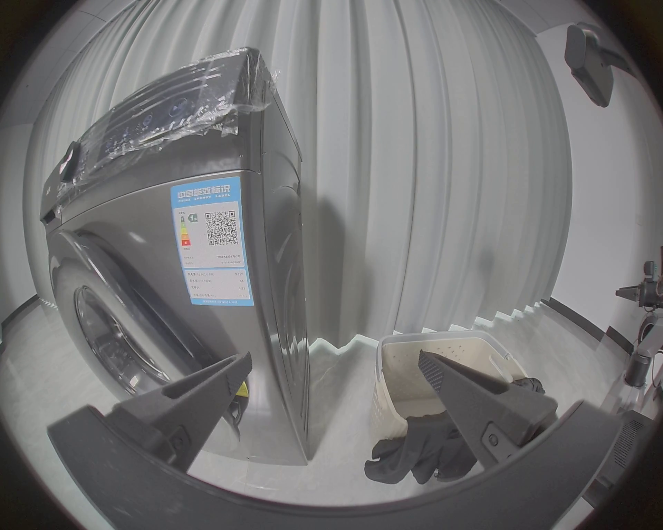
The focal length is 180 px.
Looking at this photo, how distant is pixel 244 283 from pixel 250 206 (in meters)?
0.06

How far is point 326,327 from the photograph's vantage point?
840mm

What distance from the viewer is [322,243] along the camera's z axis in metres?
0.73

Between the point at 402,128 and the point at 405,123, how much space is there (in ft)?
0.09

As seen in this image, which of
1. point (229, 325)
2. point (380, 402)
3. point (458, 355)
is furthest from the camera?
point (458, 355)

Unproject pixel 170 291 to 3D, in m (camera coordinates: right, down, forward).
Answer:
(-0.161, 0.026, 0.141)

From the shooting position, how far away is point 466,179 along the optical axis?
2.146 feet

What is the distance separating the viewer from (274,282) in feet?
0.61

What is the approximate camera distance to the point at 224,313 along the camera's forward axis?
0.15 m

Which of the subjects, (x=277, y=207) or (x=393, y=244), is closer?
(x=277, y=207)

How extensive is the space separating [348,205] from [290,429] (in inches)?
25.25

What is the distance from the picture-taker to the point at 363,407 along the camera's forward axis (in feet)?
1.83

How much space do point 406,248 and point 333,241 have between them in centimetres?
30.2

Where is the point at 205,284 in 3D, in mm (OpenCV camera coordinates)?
(-113, 18, 141)

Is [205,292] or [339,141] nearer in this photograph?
[205,292]

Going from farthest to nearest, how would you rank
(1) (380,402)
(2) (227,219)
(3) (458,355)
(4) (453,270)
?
(4) (453,270) > (3) (458,355) > (1) (380,402) > (2) (227,219)

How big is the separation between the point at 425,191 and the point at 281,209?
0.69m

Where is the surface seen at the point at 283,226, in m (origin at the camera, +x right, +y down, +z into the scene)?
(-0.068, -0.055, 0.251)

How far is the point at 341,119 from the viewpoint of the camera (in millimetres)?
536

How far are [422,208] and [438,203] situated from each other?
7.1 cm

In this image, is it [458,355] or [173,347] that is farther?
[458,355]

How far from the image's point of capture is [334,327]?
0.81m

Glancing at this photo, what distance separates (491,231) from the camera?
73.3 cm
